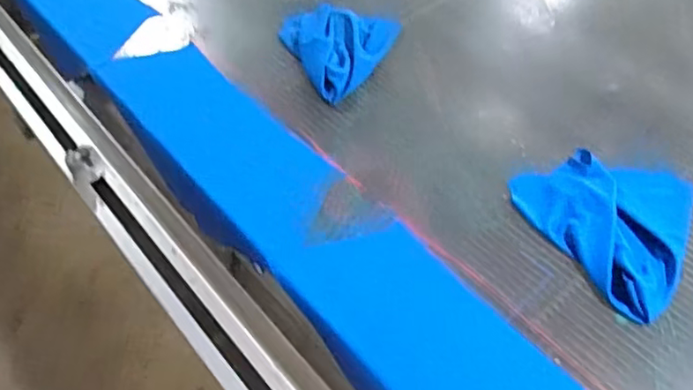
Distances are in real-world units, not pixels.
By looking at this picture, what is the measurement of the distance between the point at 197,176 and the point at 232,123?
0.353 feet

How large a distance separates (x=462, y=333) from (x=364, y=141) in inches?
11.19

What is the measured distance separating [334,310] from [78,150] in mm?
357

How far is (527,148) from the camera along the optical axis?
2.601ft

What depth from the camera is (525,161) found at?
29.97 inches

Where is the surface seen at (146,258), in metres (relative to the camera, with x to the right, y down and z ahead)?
(-0.222, 0.071, 0.654)

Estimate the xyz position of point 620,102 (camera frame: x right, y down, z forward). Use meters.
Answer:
(0.386, -0.130, 0.822)

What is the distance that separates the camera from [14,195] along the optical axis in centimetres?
154.7

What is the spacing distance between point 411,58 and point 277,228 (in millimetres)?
333

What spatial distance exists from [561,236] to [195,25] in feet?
2.133

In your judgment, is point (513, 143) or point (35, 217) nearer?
point (513, 143)

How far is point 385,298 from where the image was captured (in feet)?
2.086

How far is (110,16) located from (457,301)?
73.2cm

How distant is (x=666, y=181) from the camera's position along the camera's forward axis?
2.330ft

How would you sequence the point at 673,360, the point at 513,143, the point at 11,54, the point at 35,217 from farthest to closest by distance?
the point at 35,217, the point at 11,54, the point at 513,143, the point at 673,360

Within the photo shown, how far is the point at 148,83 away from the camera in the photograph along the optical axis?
0.868 meters

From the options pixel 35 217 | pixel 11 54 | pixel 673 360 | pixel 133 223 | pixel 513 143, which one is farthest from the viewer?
pixel 35 217

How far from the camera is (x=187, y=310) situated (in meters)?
0.610

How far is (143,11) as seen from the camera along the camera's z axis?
3.200 feet

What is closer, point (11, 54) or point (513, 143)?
point (513, 143)

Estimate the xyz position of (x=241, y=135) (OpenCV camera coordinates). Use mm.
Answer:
(-145, -82, 807)

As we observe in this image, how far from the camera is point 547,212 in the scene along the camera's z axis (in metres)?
0.695

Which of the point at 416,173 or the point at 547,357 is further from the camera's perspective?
the point at 416,173
